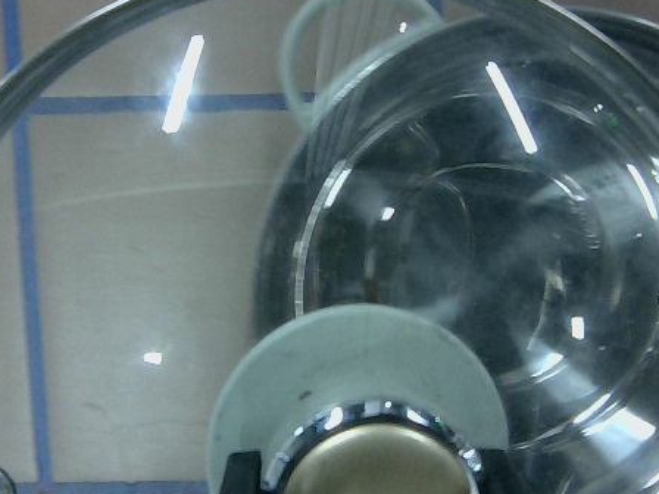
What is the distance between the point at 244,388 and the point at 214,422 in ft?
0.03

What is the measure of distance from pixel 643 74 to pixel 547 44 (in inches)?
1.11

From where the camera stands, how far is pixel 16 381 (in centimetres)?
41.6

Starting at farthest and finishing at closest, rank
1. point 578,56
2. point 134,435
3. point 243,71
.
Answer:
point 134,435 > point 243,71 > point 578,56

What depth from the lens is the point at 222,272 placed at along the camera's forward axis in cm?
41.0

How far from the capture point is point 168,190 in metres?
0.40

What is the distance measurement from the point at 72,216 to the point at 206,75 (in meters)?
0.12

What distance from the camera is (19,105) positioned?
0.19 m

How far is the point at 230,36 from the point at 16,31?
0.12m

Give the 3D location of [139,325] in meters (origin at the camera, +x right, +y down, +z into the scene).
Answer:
(-0.116, 0.048, 0.413)

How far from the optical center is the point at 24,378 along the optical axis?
1.365 ft

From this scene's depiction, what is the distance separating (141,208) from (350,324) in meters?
0.27

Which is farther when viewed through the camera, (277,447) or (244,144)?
(244,144)

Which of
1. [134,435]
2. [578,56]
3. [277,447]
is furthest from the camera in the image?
[134,435]

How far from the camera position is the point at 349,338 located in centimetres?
16.0

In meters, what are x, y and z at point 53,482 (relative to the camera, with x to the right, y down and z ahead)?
(-0.174, 0.149, 0.425)

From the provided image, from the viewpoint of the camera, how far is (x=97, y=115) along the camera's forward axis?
39.6 centimetres

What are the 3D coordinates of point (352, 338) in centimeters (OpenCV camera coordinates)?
(0.5, 2.2, 16.0)

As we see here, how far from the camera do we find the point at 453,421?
16.0 centimetres

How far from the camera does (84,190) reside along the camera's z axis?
1.319 ft

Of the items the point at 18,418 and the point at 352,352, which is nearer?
the point at 352,352

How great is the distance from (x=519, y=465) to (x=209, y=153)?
0.789 feet

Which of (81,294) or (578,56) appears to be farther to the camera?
(81,294)
